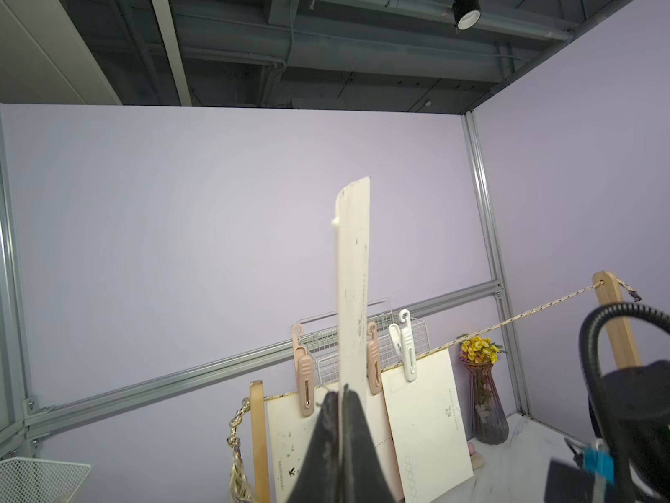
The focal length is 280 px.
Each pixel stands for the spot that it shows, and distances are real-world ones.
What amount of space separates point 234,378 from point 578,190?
941 mm

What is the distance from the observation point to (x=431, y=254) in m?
0.851

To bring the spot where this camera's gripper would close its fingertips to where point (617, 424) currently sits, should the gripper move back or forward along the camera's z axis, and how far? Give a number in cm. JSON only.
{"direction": "forward", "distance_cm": 9.6}

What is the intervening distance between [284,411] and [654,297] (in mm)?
822

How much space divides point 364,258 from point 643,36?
34.72 inches

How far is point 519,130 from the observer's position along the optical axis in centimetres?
81.1

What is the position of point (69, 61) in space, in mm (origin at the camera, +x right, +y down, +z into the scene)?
(-1726, -1159, 1885)

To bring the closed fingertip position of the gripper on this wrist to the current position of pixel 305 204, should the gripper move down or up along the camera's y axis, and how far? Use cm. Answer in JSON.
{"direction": "up", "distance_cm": 16.3}

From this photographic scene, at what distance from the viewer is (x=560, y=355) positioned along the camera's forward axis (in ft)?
2.627

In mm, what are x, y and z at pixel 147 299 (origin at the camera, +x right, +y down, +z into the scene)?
(-386, 92, 599)

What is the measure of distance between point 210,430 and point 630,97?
3.709ft

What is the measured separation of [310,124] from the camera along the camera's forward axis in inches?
29.42

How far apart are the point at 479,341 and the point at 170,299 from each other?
81.1 centimetres

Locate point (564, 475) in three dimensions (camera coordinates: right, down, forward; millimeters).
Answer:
(156, 142, 188)

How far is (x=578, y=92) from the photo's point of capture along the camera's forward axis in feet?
2.187

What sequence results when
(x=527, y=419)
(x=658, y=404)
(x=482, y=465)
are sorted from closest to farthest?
1. (x=658, y=404)
2. (x=482, y=465)
3. (x=527, y=419)

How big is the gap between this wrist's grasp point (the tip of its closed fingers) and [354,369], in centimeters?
1.2

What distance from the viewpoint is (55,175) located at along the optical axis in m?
0.562

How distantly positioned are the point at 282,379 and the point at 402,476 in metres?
0.424

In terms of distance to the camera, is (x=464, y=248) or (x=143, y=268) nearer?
(x=143, y=268)

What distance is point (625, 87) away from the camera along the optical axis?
1.936ft

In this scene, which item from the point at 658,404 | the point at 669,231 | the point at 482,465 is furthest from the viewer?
the point at 482,465

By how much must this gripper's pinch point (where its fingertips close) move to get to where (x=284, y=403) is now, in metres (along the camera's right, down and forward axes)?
(-0.050, 0.084, 0.172)

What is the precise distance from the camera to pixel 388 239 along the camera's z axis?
804 millimetres

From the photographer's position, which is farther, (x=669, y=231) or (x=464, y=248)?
(x=464, y=248)

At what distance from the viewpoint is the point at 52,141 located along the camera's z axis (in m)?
0.563
